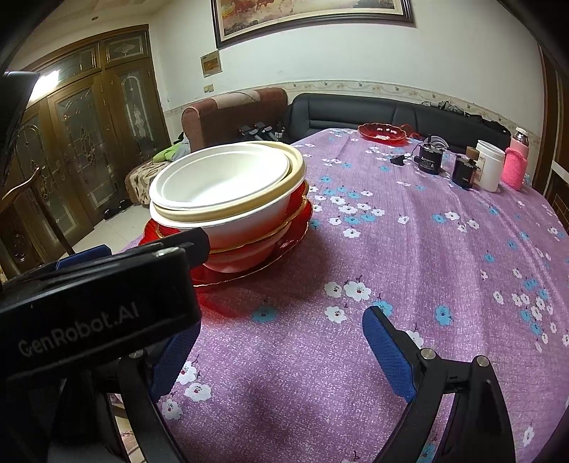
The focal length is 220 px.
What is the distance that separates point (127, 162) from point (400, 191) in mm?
3252

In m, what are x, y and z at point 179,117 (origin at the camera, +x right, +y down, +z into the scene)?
(-1.445, -1.824, 2.473)

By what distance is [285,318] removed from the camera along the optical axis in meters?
0.184

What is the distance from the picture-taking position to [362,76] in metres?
1.242

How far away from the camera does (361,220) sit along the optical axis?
0.286m

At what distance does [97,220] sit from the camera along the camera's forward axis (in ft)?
6.973

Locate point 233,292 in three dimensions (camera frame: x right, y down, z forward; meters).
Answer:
(-0.047, 0.046, 0.211)

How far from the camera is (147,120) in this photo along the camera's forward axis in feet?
7.600

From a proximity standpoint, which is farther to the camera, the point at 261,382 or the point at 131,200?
the point at 131,200

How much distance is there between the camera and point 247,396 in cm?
12.9

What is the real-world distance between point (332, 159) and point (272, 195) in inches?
14.70

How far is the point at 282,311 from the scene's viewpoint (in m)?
0.192

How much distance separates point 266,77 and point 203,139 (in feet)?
3.613

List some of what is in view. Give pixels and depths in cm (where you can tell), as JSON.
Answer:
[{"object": "white jar", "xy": [490, 166]}, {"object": "small red scalloped dish", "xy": [382, 133], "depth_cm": 61.7}, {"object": "pink knitted sleeve", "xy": [515, 167]}]

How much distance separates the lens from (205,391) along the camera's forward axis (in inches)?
5.16

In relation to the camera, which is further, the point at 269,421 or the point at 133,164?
the point at 133,164

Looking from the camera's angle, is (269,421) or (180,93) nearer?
(269,421)

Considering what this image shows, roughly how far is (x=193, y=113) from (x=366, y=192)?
121.8 cm
